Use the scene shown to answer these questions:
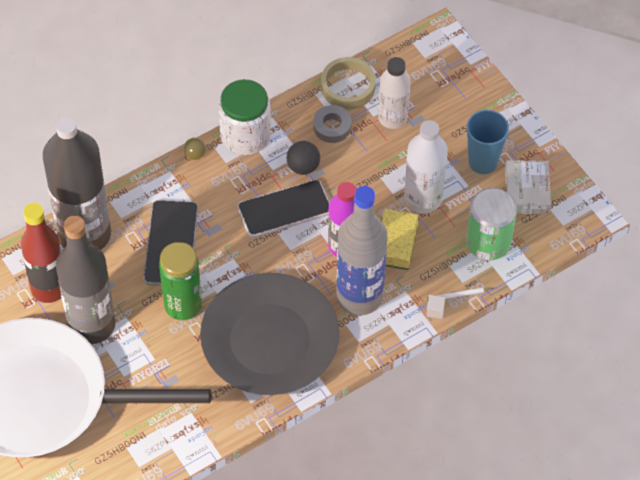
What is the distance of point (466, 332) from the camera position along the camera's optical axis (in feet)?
13.624

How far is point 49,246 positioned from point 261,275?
35.0cm

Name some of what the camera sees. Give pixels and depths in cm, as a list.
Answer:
- jar (244, 117): 338.6 cm

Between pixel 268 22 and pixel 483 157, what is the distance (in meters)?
1.246

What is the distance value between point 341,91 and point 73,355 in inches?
26.30

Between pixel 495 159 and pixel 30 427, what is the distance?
87.4cm

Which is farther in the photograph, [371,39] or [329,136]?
[371,39]

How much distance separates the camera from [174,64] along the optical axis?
14.718 ft

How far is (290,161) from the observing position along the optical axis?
3.426m

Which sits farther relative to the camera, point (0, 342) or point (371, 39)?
point (371, 39)

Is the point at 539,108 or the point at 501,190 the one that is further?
the point at 539,108

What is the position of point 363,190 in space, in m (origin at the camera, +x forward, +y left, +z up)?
(3.088, -0.064, 0.073)

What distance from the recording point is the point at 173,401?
3.177 meters

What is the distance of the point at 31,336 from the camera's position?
3.277 meters

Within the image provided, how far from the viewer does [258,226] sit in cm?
339.8

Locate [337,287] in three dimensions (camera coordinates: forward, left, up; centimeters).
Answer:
(330.1, -2.8, -7.5)

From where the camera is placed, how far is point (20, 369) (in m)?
3.263

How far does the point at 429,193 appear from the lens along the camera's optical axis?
337.2 centimetres
